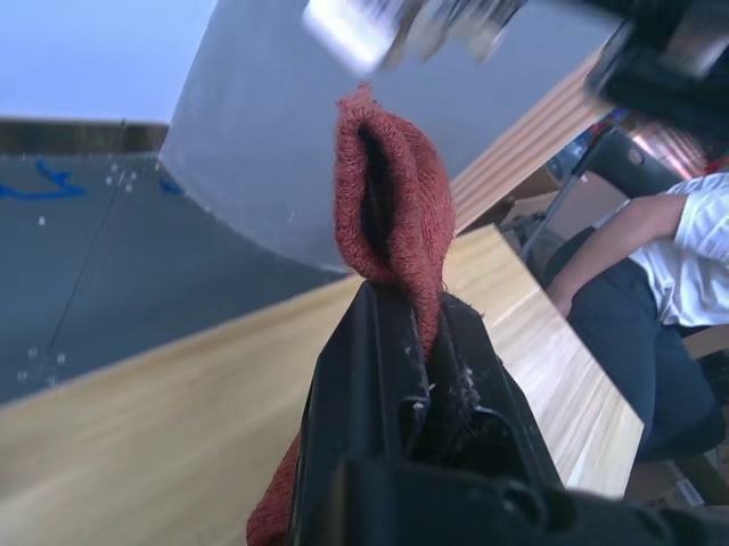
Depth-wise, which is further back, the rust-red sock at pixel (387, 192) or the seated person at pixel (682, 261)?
The seated person.
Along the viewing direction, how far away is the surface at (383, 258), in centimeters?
About 7.8 cm.
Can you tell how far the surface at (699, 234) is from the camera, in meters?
About 0.892 m.
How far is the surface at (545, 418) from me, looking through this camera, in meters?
About 0.462 m.
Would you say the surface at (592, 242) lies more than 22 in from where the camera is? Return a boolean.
True
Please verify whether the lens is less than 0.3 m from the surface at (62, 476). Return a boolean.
True
